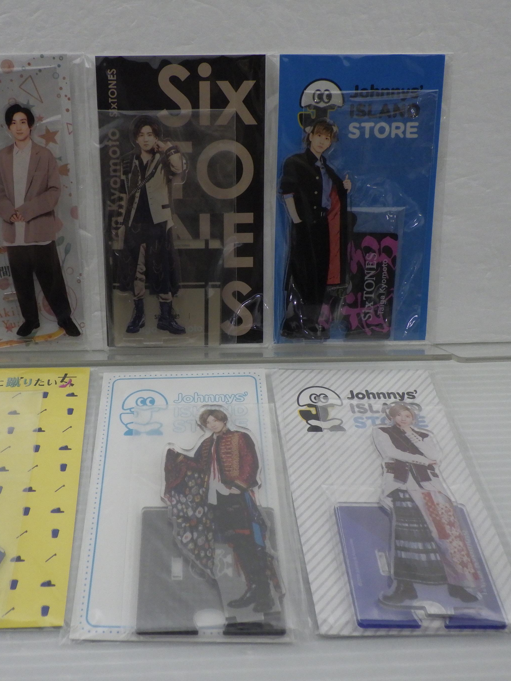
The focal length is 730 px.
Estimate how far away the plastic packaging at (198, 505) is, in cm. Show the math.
Opposite edges: (184, 371), (184, 640)
True span ≈ 17.4 cm
Apparent span = 640 − 371 = 269 px
Depth = focal length × true span / apparent span = 730 × 17.4 / 269 = 47.2 cm
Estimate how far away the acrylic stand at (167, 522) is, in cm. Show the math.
Opposite edges: (182, 371), (184, 640)
True span ≈ 17.3 cm
Apparent span = √((184 − 182)² + (640 − 371)²) = 269 px
Depth = focal length × true span / apparent span = 730 × 17.3 / 269 = 46.9 cm
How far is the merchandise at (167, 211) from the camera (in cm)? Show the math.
Opposite edges: (179, 56), (183, 346)
True span ≈ 21.6 cm
Apparent span = √((183 − 179)² + (346 − 56)²) = 290 px
Depth = focal length × true span / apparent span = 730 × 21.6 / 290 = 54.4 cm
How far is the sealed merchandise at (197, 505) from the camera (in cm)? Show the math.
Opposite edges: (183, 370), (183, 639)
True span ≈ 17.4 cm
Apparent span = 639 − 370 = 269 px
Depth = focal length × true span / apparent span = 730 × 17.4 / 269 = 47.2 cm
